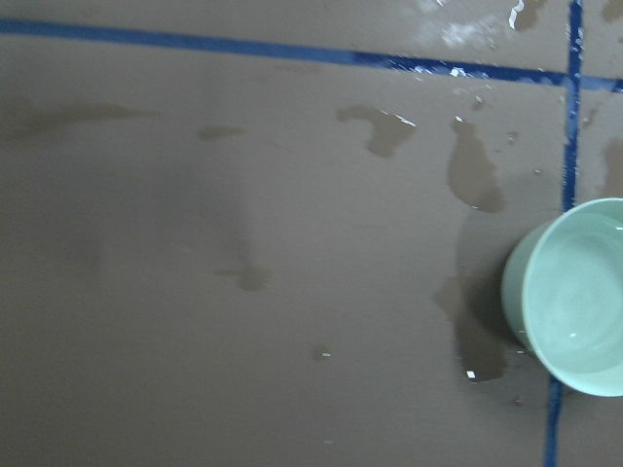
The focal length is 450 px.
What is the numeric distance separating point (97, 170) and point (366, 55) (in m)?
0.19

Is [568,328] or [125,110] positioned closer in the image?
[125,110]

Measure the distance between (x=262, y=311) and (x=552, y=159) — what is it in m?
0.23

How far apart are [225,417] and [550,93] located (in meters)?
0.31

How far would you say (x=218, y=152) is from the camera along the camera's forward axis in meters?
0.29

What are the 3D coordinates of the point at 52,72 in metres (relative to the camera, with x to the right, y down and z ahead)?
(-0.158, -0.100, 0.275)

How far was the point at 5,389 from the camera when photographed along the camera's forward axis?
0.891 feet

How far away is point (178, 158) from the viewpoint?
28.4 centimetres

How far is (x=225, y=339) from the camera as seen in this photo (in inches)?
11.31

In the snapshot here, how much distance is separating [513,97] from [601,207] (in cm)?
9.3

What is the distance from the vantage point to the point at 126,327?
11.02 inches

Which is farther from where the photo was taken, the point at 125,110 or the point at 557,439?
the point at 557,439

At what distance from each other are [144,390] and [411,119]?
0.804ft

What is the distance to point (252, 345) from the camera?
29.0 cm

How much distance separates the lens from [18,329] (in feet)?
0.90

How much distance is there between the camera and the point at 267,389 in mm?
291

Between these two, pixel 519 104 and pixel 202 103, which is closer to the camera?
pixel 202 103

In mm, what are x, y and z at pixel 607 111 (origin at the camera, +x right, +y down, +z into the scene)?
(210, -89, 320)

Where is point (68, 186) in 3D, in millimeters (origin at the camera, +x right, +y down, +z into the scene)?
(-148, -30, 276)

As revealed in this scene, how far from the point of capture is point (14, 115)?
272 millimetres

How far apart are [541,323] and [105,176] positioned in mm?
300
